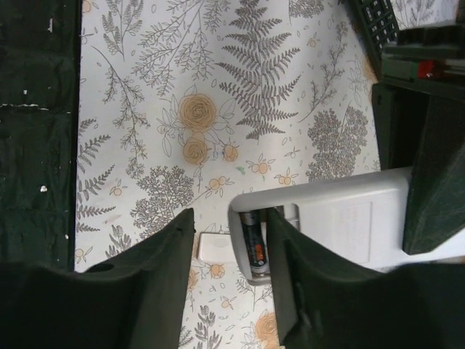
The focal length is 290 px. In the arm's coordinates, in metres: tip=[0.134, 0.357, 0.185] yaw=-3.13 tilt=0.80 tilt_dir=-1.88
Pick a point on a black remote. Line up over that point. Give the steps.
Black remote: pixel (375, 17)
Where the gripper would land: (230, 214)
Error right in the image ~ 0.219 m
Error up in the image ~ 0.182 m
Image right, in the arm's axes = (cos(yaw), sin(yaw)) = (cos(-3.13), sin(-3.13)) = (-1.000, -0.012)
Image up, in the arm's axes = (-sin(yaw), cos(yaw)) = (0.012, -1.000)
Move = error right * image right + error up * image up = 0.219 * (-1.000, -0.012) + 0.182 * (0.012, -1.000) = (-0.217, -0.185) m
Goal = tip + move = (0.134, 0.357) + (-0.217, -0.185) = (-0.083, 0.172) m
Distance to move = sqrt((-0.217)**2 + (-0.185)**2) = 0.285 m
Lined up already (within 0.02 m)? 0.285 >= 0.02, so no
